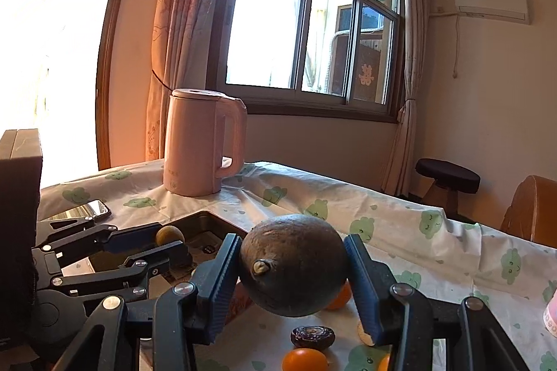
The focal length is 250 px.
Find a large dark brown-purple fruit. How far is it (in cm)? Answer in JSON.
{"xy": [293, 259], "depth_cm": 9.0}
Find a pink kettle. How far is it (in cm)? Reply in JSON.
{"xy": [195, 169], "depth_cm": 49.6}
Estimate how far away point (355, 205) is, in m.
0.450
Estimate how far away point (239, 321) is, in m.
0.232
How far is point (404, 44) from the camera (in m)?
2.007
